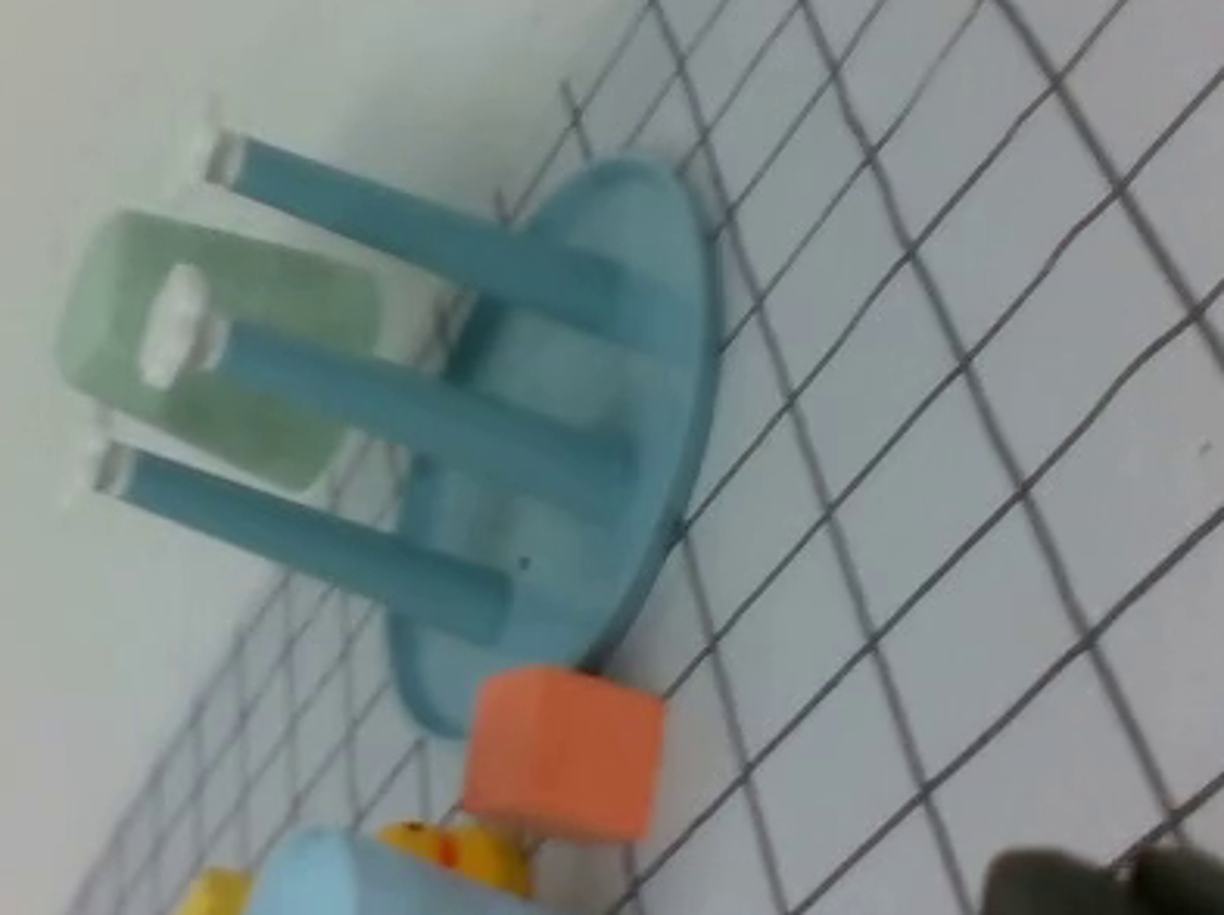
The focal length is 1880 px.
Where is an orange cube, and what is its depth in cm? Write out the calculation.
Position in the image: (562, 742)
Endpoints: (470, 736), (654, 769)
Size in the image = sqrt((654 - 470)^2 + (769 - 736)^2) = 187 px
Real size: about 4.3 cm
Depth = focal length * real size / size in the image = 1880 * 4.3 / 187 = 43.2 cm
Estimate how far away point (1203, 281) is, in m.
0.32
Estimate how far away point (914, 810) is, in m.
0.35
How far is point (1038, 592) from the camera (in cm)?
33.7
